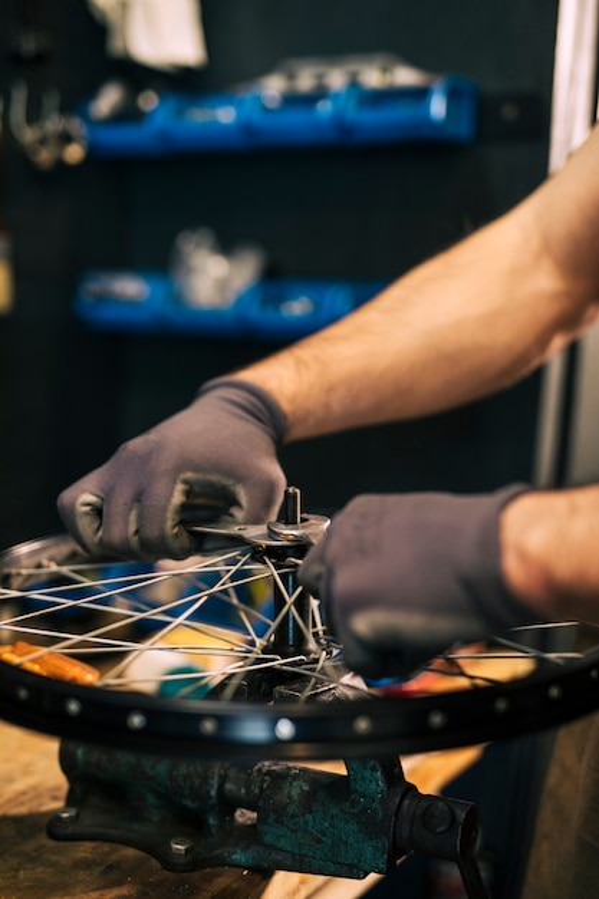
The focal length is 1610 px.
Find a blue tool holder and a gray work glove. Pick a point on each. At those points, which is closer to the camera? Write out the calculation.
Blue tool holder: pixel (292, 119), depth ≈ 204.8 cm
Gray work glove: pixel (411, 578), depth ≈ 100.9 cm
Depths: 100.9 < 204.8
Answer: gray work glove
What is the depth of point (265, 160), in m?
2.27
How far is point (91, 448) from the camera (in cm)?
243.2
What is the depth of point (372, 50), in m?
2.12
